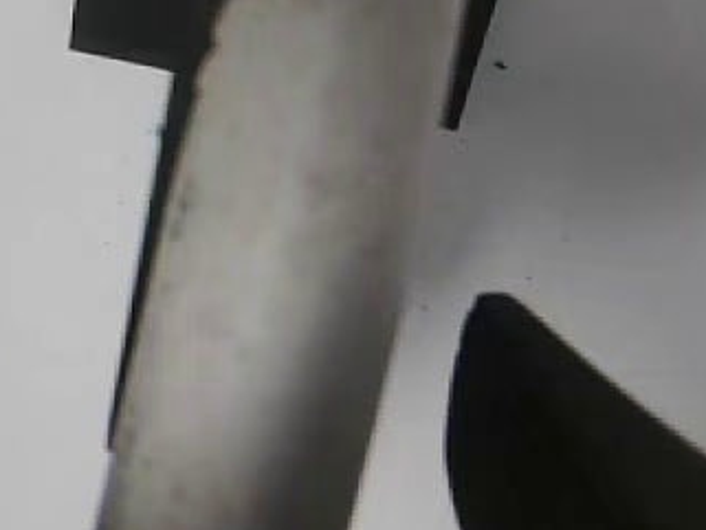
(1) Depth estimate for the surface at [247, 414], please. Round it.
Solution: 8 centimeters
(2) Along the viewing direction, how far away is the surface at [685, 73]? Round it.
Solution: 22 centimeters
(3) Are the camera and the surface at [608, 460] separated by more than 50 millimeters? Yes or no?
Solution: yes
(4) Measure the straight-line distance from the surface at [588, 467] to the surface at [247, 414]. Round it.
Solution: 3 centimeters
